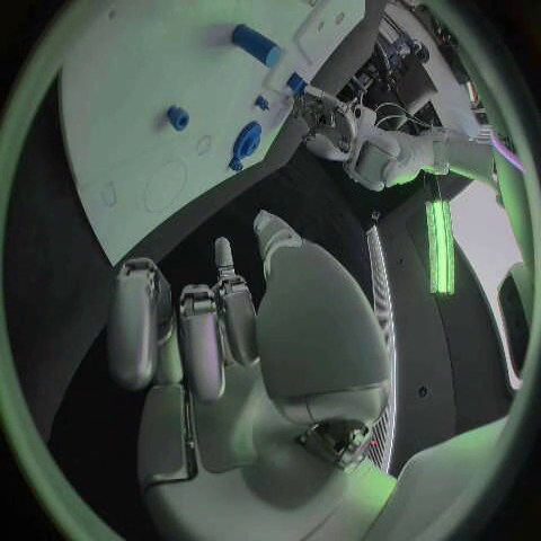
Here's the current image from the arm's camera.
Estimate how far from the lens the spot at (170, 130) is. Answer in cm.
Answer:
Looks like 9 centimeters.
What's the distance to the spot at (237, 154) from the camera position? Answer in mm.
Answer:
Depth: 225 millimeters.
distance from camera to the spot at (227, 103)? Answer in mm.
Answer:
About 128 millimeters from the camera.
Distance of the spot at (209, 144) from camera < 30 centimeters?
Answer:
Yes.
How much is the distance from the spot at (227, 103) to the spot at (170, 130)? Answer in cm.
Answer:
About 8 centimeters, straight-line.
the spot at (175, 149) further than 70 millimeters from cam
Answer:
Yes.
